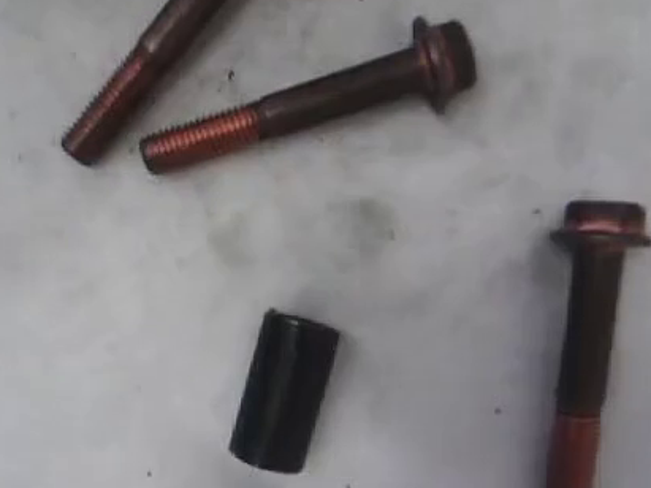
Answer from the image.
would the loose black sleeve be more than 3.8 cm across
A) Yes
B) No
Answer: B
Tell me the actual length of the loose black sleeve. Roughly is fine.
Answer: 4 cm
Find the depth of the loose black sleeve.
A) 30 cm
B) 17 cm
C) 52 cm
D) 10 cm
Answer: B
